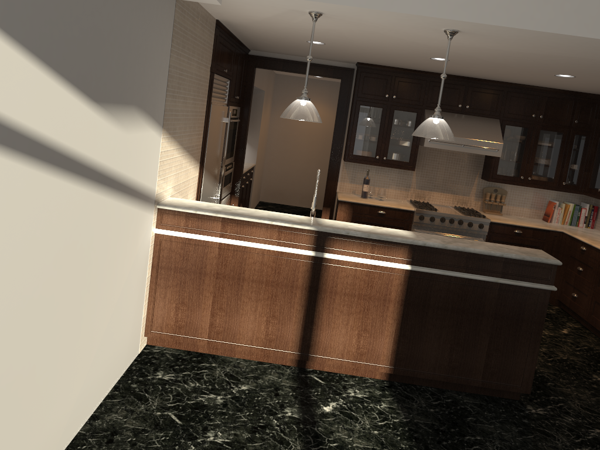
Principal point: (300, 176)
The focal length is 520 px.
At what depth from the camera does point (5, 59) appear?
172cm

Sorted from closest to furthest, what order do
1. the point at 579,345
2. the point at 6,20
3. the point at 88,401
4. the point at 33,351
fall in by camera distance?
the point at 6,20 < the point at 33,351 < the point at 88,401 < the point at 579,345

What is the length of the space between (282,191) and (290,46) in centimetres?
504

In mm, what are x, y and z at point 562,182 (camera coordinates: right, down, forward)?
(3299, 81, 6508)

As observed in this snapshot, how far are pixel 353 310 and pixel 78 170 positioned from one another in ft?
7.13

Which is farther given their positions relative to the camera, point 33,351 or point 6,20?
point 33,351

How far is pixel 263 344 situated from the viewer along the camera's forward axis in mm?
3760

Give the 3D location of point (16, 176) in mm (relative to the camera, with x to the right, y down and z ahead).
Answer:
(-1027, 2, 1872)

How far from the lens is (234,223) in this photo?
366cm

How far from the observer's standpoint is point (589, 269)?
561 centimetres

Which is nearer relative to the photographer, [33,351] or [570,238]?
[33,351]

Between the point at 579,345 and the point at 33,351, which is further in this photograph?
the point at 579,345

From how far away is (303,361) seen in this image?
3.84 m

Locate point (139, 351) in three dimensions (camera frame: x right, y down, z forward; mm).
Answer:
(-1156, 1263, 3719)

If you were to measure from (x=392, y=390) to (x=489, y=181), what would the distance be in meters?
3.93

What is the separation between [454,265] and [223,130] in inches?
122

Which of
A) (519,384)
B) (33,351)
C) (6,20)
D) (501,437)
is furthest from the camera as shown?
(519,384)

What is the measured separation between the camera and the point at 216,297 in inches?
147

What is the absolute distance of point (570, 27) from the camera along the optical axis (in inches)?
132

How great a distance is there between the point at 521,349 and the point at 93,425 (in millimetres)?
2845

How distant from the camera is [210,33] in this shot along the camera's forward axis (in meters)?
4.52

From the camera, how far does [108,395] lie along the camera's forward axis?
3.16 meters

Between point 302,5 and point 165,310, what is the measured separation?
2379mm
